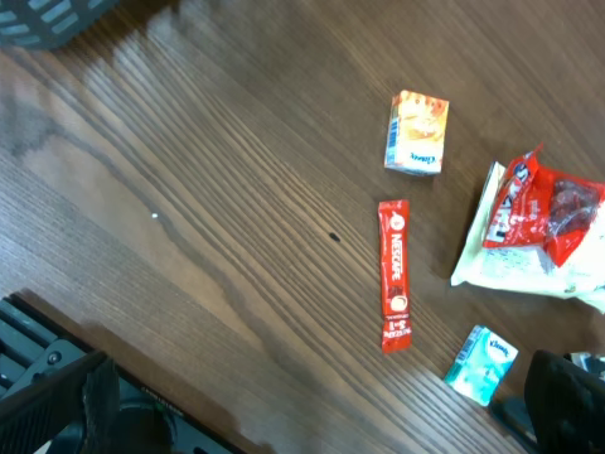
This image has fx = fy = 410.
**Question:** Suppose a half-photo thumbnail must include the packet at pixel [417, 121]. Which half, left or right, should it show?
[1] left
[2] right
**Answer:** 2

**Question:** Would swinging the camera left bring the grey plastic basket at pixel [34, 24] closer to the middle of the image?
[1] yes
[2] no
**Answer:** 1

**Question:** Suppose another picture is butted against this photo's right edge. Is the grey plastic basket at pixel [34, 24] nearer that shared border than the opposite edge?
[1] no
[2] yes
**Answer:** 1

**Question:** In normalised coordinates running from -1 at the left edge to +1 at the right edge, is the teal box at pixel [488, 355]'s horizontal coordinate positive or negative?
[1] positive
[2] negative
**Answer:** 1

